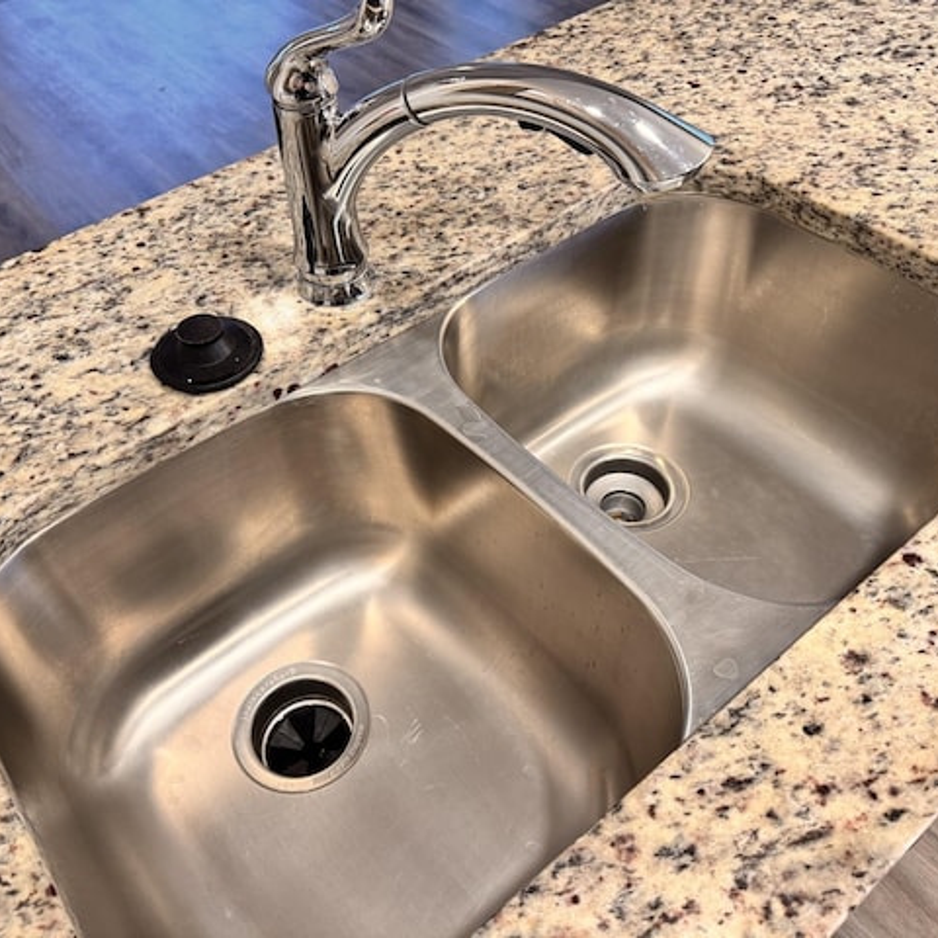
The actual length of the curved faucet spout at (532, 106) is close to 23.0 cm.
In the depth comparison of the shallow sink basin at (741, 389) and the curved faucet spout at (532, 106), the closer one is the curved faucet spout.
The curved faucet spout at (532, 106) measures 3.7 cm across.
Looking through the camera, the drain strainer at (301, 727) is about 103.8 cm away.
Measured across, the drain strainer at (301, 727) comes to 10.5 cm.
